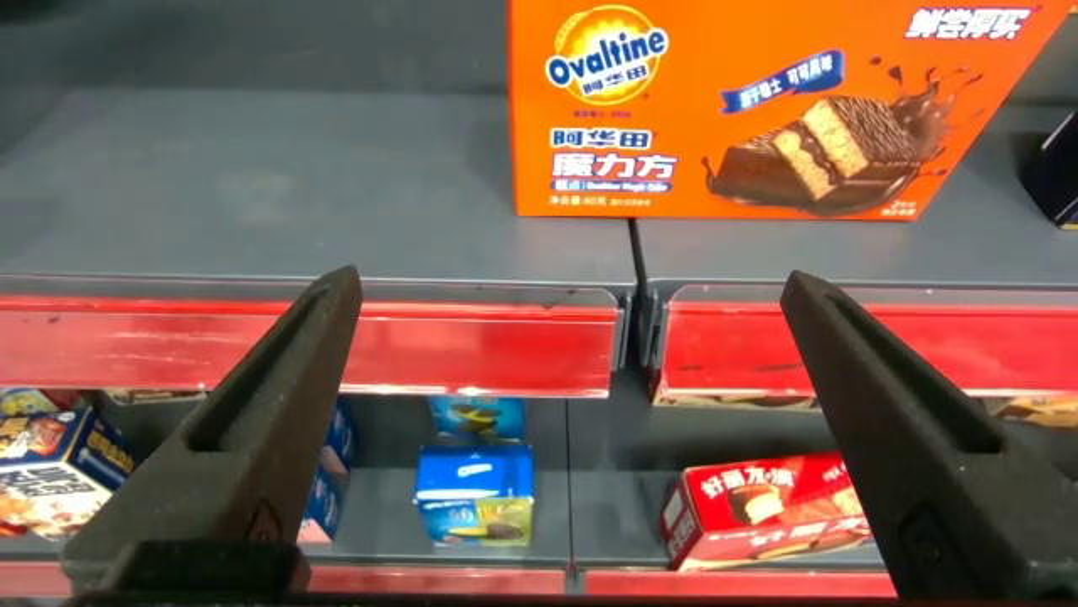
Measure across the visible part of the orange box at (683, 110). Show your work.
Real size ≈ 17.3 cm
Edges: (512, 110), (994, 110)
Apparent size = 994 − 512 = 482 px
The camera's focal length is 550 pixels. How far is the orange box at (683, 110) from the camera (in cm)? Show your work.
Depth = focal length × real size ÷ apparent size = 550 × 17.3 ÷ 482 = 19.7 cm
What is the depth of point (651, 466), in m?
0.60
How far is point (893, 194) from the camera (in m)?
0.23
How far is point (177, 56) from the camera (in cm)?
32.7
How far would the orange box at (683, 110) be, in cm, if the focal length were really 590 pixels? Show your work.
Depth = focal length × real size ÷ apparent size = 590 × 17.3 ÷ 482 = 21.2 cm
